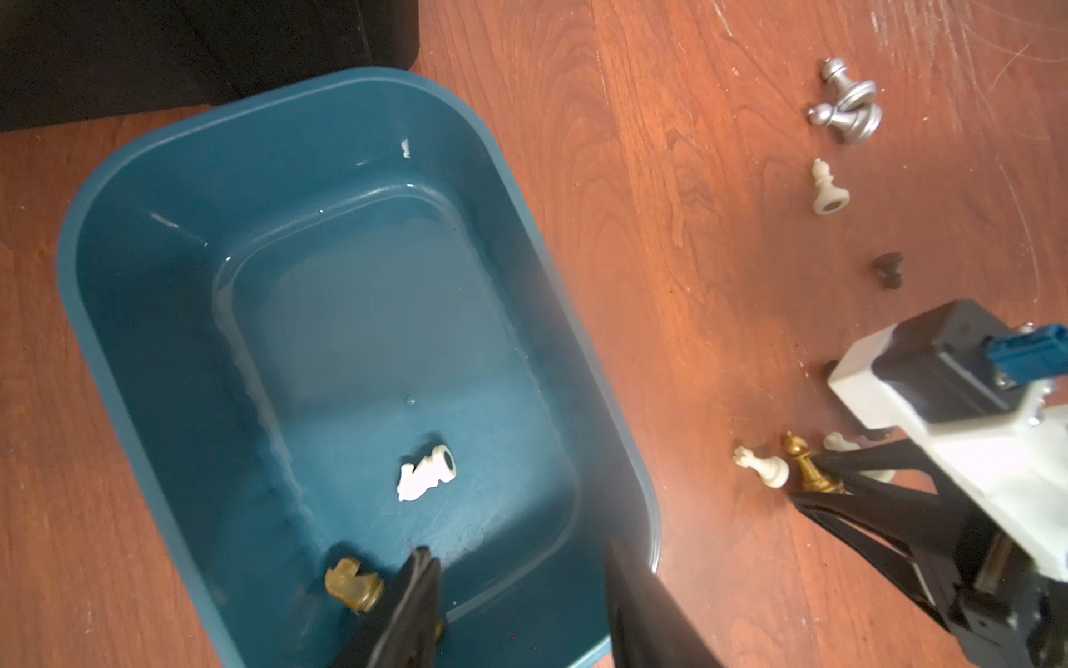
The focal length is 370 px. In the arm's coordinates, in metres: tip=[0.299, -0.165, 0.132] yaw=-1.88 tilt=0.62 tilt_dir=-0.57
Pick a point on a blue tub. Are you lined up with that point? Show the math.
Blue tub: at (320, 312)
Going straight down, the gripper lands at: (490, 465)
Error right in the picture ≈ -0.092 m
Error up in the picture ≈ 0.079 m
Picture right, in the arm's axes = (cos(yaw), sin(yaw)) = (cos(-1.88), sin(-1.88)) = (-0.304, -0.953)
Picture up, in the arm's axes = (-sin(yaw), cos(yaw)) = (0.953, -0.304)
Move = error right × picture right + error up × picture up = -0.092 × (-0.304, -0.953) + 0.079 × (0.953, -0.304) = (0.103, 0.064) m
Target = tip + move = (0.299, -0.165) + (0.103, 0.064) = (0.402, -0.101) m
Length of the move = √(0.103² + 0.064²) = 0.121 m
Lined up (within 0.02 m)? 0.121 ≥ 0.02, so no
